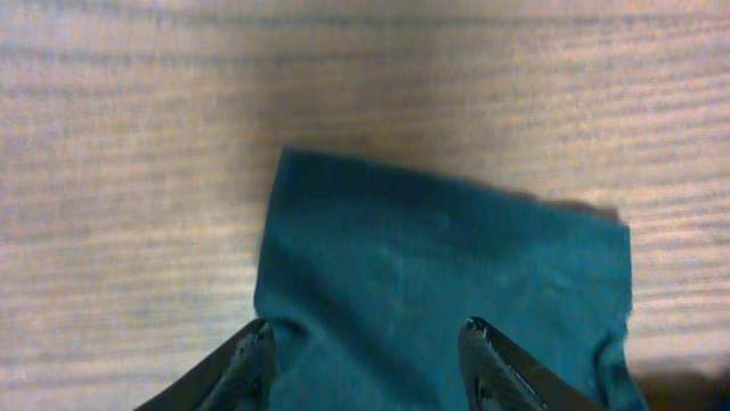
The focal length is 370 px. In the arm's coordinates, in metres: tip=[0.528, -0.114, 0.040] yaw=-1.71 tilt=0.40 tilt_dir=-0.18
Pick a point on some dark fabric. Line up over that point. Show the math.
Dark fabric: pixel (404, 251)
Going straight down, the gripper lands at: (362, 288)
Offset right in the picture ≈ 0.015 m
Offset up in the picture ≈ 0.014 m
Picture right, in the arm's axes = (cos(yaw), sin(yaw)) = (cos(-1.71), sin(-1.71)) = (-0.139, -0.990)
Picture up, in the arm's axes = (-sin(yaw), cos(yaw)) = (0.990, -0.139)
Move = offset right × picture right + offset up × picture up = 0.015 × (-0.139, -0.990) + 0.014 × (0.990, -0.139) = (0.012, -0.017) m
Target = tip + move = (0.528, -0.114) + (0.012, -0.017) = (0.540, -0.131) m
Length of the move = √(0.012² + (-0.017)²) = 0.021 m
Lined up already (within 0.02 m)? 0.021 ≥ 0.02, so no
